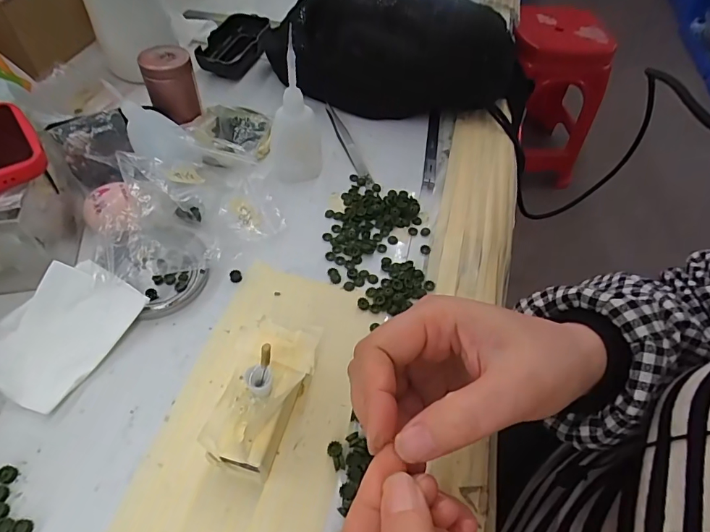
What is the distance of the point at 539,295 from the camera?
0.925 feet

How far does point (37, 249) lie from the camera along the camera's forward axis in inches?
11.13

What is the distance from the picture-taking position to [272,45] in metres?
0.457

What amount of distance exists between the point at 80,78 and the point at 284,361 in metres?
0.410

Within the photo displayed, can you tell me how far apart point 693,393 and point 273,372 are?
0.219m

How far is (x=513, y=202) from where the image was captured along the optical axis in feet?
1.333

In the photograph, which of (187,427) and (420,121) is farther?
(420,121)

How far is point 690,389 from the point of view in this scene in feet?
0.721

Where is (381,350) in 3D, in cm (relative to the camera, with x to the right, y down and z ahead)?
(1.2, 3.7, 19.3)

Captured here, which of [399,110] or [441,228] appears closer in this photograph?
[441,228]

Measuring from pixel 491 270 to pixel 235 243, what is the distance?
8.02 inches

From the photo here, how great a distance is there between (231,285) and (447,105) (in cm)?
29.6

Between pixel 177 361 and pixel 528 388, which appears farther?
pixel 177 361

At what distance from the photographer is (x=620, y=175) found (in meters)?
1.566

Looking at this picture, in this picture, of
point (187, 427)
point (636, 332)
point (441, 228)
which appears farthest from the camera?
point (441, 228)

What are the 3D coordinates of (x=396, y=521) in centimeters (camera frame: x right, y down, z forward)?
(1.5, 9.1, 15.5)

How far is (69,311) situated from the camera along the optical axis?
0.285 metres

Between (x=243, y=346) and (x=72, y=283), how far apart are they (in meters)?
0.131

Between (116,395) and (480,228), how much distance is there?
0.293 metres

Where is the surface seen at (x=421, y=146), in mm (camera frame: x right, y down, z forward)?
(68, -121, 440)

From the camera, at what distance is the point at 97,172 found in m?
0.358

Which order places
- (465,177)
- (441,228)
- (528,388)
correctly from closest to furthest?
1. (528,388)
2. (441,228)
3. (465,177)

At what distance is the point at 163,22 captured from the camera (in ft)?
1.503
